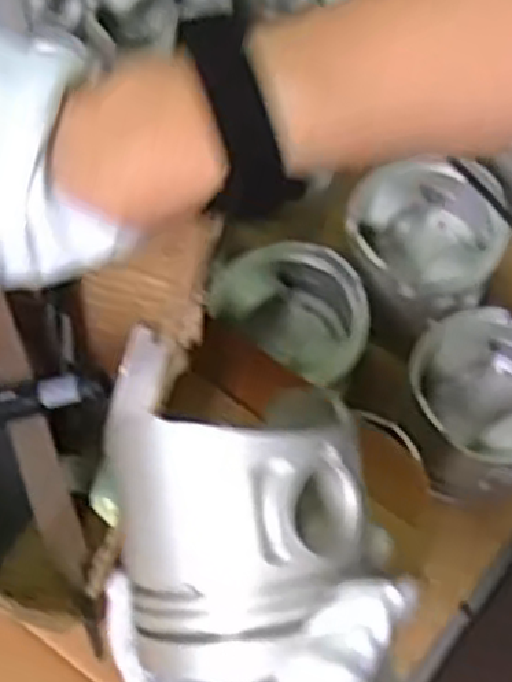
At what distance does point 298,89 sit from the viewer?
13.59 inches

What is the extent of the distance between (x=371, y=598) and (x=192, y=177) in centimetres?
15.3

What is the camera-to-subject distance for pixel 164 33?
0.734m

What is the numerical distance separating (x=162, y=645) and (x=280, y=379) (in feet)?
0.708

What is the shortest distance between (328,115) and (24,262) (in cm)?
11.7

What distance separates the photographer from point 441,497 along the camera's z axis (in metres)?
0.626

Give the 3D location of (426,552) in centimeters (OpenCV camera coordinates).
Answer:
(10.3, 12.8, 62.4)

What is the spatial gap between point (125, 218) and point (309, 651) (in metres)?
0.157

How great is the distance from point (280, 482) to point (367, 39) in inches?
5.86

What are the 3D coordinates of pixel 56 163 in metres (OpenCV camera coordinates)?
(-0.065, -0.058, 0.342)

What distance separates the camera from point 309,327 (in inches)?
25.54

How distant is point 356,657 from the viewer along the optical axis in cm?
33.4

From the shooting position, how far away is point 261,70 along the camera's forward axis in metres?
0.349

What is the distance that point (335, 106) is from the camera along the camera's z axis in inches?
13.69

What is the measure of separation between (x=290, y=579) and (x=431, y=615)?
11.73 inches

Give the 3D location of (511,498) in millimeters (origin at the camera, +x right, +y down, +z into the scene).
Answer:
(157, 98, 640)

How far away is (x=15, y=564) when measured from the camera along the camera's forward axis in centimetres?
49.0

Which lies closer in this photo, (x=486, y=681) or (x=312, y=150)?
(x=312, y=150)

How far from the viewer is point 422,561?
62.2 centimetres
